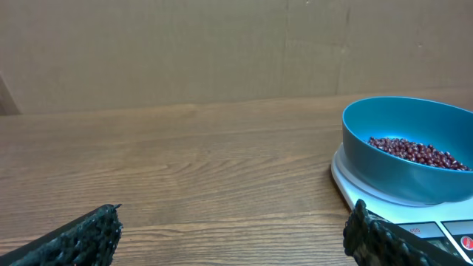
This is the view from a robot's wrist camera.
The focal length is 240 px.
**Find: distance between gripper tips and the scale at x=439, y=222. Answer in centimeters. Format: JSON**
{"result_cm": 28.1}

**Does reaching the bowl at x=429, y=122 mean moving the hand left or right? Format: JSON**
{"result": "right"}

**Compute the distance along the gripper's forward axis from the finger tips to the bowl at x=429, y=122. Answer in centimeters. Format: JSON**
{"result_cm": 23.0}

